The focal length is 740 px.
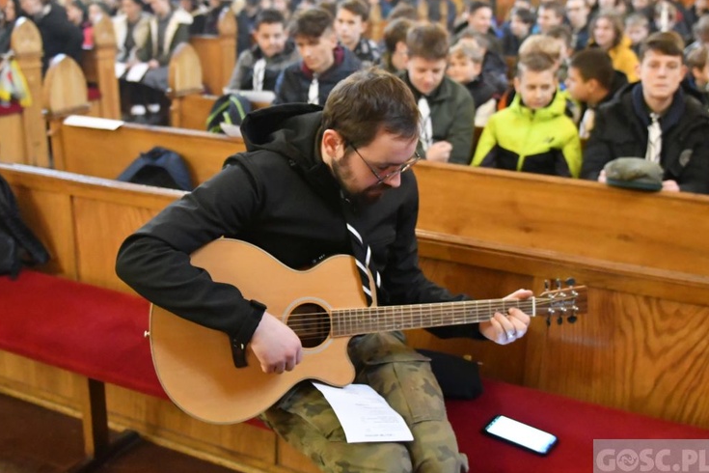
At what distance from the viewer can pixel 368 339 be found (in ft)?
6.54

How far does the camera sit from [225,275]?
5.76 ft

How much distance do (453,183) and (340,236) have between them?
3.87 ft

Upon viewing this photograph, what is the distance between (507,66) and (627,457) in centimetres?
511

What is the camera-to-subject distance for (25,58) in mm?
5532

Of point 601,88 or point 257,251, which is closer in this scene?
point 257,251

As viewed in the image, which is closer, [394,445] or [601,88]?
[394,445]

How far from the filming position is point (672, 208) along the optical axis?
2.58 metres

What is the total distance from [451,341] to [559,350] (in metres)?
0.33

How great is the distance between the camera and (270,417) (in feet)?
6.04

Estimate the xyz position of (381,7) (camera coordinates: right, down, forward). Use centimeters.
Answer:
(37, -317, 1025)

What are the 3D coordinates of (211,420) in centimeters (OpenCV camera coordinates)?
(-34, 44, 176)

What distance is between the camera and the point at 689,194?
2567mm

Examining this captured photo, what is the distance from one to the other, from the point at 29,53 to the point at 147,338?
4082mm

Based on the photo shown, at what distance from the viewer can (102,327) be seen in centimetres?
233

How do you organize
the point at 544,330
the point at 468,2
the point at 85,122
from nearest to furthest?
the point at 544,330 → the point at 85,122 → the point at 468,2

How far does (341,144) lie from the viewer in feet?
5.69

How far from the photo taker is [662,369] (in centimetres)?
197

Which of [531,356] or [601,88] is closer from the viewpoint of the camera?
[531,356]

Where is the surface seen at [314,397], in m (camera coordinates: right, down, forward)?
(-0.09, 0.38, 1.76)

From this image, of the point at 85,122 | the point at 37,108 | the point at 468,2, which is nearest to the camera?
the point at 85,122

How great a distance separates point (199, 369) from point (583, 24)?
7.03 m

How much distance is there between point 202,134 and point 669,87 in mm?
2019
